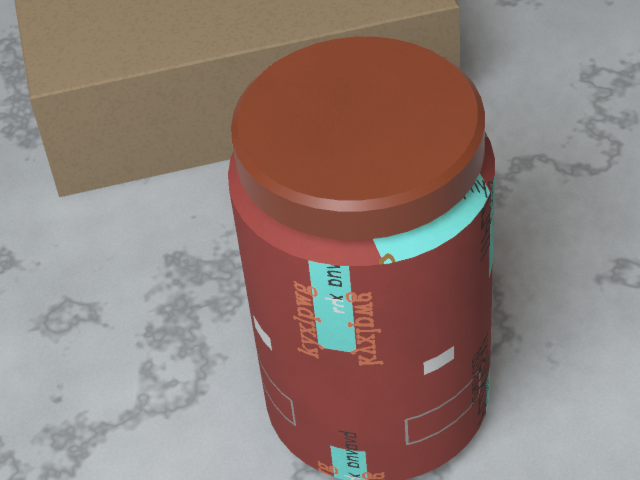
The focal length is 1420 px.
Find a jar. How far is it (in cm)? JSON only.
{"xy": [367, 253], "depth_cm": 37.8}
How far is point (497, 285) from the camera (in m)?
0.516
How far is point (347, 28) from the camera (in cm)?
53.7
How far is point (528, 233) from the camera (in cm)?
53.2
